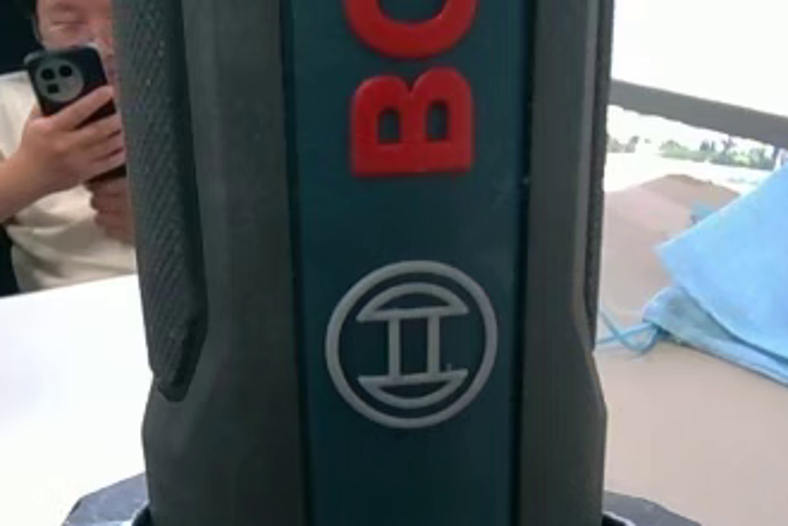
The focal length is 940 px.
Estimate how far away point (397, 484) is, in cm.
6.6
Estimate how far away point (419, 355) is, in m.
0.063
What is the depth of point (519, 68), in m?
0.060
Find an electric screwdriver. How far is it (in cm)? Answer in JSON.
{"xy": [364, 32], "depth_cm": 5.8}
